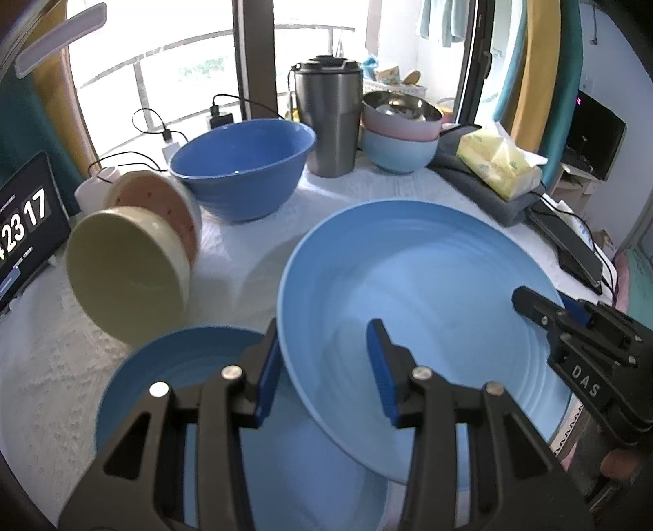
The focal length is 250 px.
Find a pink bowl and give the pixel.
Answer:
(159, 204)

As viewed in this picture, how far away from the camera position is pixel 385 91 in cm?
31.1

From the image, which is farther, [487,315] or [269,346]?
[487,315]

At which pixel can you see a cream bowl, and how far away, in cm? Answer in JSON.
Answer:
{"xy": [123, 274], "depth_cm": 18.2}

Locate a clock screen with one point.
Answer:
[25,221]

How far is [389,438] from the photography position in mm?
92

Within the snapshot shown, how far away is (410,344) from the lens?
13.2 centimetres

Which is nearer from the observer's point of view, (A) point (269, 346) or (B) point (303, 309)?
(A) point (269, 346)

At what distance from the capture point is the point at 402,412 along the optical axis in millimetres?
66

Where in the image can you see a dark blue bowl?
(245, 168)

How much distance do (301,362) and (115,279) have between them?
7.89 inches

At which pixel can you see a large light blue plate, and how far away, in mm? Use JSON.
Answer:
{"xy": [420, 294], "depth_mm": 154}

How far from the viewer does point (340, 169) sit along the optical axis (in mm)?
330

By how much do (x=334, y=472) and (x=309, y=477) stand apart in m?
0.017

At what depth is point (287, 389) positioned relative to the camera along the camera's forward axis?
15.6 cm

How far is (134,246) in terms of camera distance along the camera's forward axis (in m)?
0.182

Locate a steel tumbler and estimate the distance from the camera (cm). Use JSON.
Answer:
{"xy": [331, 119], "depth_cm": 26.9}

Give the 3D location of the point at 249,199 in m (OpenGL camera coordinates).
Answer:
(-0.072, 0.060, -0.226)

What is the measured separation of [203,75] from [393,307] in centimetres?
199.4

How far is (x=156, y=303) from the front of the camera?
190 mm

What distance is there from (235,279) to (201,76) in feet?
6.199

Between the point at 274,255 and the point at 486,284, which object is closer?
the point at 486,284

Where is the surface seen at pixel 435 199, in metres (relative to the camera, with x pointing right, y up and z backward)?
(0.149, 0.087, -0.306)
